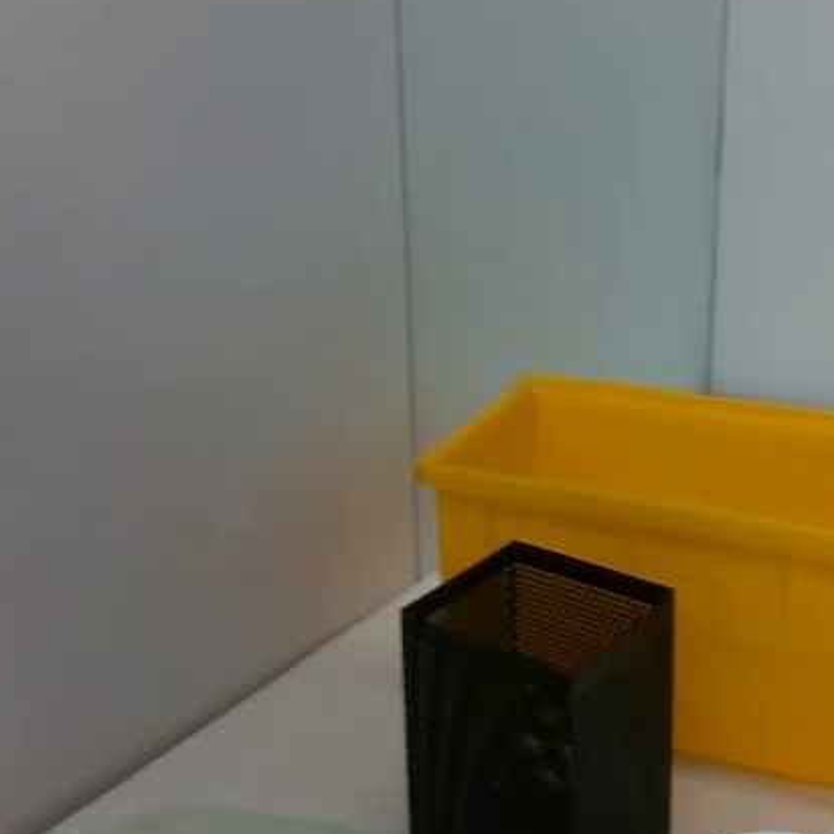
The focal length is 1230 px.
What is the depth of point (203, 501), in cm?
53.7
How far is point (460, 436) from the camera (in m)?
0.564
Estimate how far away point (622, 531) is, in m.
0.501
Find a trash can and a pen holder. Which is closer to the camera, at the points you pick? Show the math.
Trash can: pixel (731, 563), depth ≈ 48.5 cm
Pen holder: pixel (539, 725), depth ≈ 40.1 cm
Compare the depths: 40.1 < 48.5
Answer: pen holder
